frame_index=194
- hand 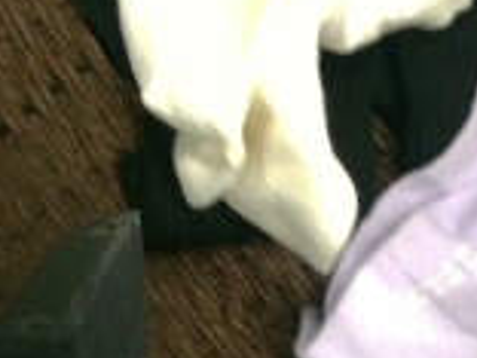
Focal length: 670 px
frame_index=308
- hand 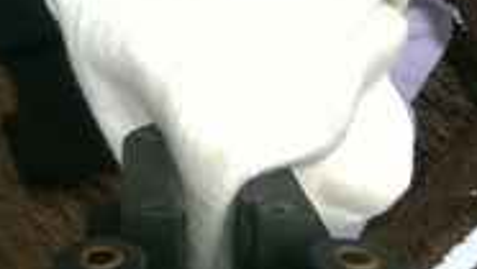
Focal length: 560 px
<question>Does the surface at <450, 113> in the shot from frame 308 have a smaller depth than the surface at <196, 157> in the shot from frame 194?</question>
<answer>no</answer>
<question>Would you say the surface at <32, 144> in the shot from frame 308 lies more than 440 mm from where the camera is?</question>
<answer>no</answer>
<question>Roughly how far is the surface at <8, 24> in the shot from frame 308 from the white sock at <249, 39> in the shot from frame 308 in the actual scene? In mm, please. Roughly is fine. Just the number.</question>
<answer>171</answer>
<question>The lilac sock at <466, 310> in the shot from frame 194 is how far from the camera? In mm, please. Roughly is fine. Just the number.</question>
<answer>200</answer>
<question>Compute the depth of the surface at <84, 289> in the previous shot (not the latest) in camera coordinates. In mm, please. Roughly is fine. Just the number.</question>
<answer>77</answer>
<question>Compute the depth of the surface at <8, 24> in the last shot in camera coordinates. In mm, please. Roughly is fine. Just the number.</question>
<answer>242</answer>
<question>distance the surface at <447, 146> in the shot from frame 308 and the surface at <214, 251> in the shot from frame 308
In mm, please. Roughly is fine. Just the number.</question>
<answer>215</answer>
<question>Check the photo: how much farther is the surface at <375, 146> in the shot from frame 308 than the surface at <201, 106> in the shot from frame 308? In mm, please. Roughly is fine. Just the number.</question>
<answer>39</answer>
